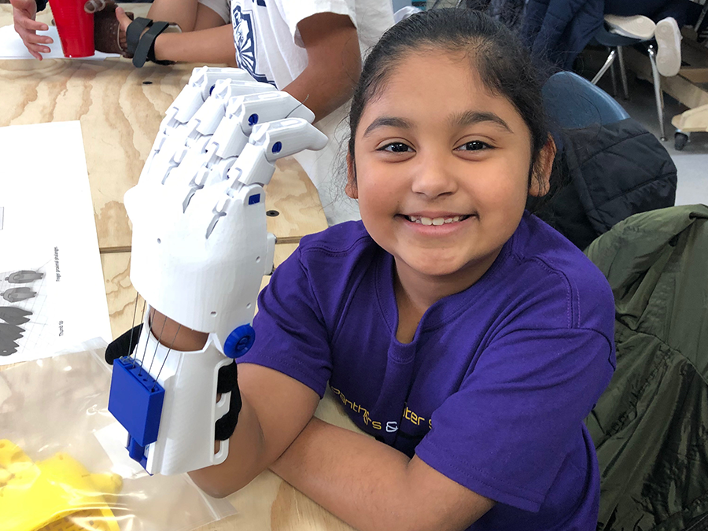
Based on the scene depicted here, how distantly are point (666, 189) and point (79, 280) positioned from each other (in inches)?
38.1

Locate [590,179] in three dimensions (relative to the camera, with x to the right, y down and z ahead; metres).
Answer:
(0.42, -0.15, 1.17)

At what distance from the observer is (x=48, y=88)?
134 centimetres

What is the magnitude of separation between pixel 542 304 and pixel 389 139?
22 cm

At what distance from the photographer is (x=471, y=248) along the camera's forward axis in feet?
2.10

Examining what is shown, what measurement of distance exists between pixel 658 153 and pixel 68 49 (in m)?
1.24

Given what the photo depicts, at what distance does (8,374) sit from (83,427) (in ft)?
0.42

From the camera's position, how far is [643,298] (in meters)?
0.85

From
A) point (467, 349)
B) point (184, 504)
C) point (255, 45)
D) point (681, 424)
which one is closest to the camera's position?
point (184, 504)

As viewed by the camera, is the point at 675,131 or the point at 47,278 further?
the point at 675,131

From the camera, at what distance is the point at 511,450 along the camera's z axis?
571 millimetres

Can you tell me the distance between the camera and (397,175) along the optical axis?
0.64 m

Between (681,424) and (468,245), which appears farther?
(681,424)

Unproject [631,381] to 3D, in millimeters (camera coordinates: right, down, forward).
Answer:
(362, 152, 853)

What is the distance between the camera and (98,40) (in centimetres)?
150

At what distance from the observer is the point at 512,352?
613 millimetres

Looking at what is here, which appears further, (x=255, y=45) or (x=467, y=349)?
(x=255, y=45)

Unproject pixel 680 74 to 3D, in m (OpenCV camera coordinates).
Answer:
(1.55, -0.90, 3.09)

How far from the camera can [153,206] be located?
0.47 m

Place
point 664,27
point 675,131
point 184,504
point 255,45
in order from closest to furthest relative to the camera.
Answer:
1. point 184,504
2. point 255,45
3. point 664,27
4. point 675,131

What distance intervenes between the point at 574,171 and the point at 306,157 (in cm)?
51

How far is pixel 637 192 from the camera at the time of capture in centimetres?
115

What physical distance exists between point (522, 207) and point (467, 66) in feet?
0.49
